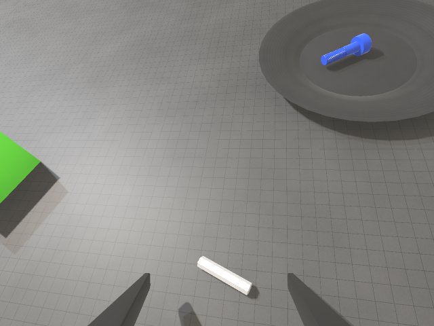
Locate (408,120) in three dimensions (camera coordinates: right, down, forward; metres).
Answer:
(0.131, -0.029, 0.179)

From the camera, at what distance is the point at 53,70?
0.30 m

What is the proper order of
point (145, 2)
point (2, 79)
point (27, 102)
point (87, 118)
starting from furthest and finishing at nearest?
point (145, 2)
point (2, 79)
point (27, 102)
point (87, 118)

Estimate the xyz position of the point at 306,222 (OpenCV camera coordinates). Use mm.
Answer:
(53, 35, 154)

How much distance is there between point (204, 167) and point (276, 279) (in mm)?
86

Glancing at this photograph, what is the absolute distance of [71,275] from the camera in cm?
16.3

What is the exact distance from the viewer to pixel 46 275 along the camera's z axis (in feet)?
0.54

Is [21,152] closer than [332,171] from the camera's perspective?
No

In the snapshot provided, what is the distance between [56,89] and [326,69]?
10.39 inches

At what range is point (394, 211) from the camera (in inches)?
5.87

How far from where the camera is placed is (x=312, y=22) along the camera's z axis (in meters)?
0.24

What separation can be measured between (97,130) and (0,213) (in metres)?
0.09

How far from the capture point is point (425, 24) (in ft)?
0.69

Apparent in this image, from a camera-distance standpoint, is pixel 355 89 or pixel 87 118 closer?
pixel 355 89

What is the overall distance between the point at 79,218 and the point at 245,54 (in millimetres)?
200

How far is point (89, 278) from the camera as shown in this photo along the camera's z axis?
0.524 ft

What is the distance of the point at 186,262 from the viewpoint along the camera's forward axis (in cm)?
15.5

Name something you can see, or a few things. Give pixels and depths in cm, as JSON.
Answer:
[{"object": "plate", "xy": [353, 78], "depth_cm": 20.3}, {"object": "bolt", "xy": [355, 48], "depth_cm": 20.7}]
